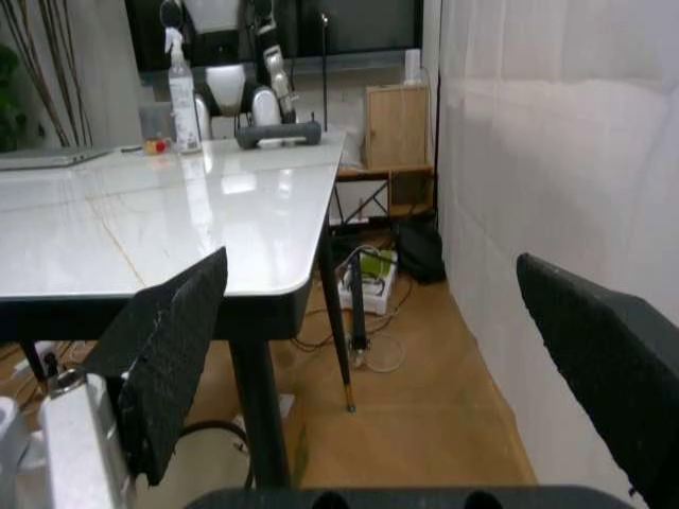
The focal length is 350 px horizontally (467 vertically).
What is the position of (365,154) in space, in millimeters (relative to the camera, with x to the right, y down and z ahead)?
(206, -542, 2465)

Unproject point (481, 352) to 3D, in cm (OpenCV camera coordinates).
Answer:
(62.9, 31.9, 149.0)

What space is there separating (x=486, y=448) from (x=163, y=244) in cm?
114.0

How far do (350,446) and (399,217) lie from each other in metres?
1.476

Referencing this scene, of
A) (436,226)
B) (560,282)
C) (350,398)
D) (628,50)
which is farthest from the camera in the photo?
(436,226)

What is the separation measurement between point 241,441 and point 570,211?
0.835 metres

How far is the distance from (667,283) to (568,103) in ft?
1.254

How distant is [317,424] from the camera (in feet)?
4.196

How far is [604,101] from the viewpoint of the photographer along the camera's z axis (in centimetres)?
68.4

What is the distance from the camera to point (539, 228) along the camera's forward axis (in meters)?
0.946

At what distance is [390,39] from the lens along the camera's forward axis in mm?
2303

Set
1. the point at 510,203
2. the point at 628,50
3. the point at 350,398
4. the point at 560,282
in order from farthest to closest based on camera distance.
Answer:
the point at 350,398, the point at 510,203, the point at 628,50, the point at 560,282

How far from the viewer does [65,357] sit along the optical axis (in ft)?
5.510

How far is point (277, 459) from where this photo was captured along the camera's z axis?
452 millimetres

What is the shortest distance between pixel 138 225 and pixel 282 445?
0.302 meters

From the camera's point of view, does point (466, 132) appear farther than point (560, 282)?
Yes

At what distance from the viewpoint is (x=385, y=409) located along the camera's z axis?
1310mm

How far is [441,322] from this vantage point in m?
1.706

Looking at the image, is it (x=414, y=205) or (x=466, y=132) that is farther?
(x=414, y=205)

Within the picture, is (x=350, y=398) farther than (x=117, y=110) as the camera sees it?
No

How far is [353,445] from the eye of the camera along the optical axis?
3.929ft

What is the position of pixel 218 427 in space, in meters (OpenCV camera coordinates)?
(-0.247, 0.270, 0.709)

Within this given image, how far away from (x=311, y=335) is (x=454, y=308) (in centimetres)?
75.5
